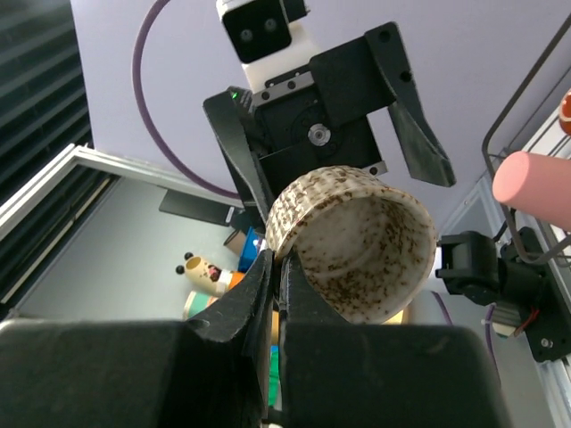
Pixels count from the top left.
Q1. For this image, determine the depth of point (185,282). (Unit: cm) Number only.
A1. 278.1

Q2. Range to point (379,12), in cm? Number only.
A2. 55.2

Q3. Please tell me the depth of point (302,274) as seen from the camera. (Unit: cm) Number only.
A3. 10.9

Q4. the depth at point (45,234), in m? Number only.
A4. 2.944

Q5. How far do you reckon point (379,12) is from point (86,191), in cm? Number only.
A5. 333.8

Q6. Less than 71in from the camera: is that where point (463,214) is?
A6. Yes.

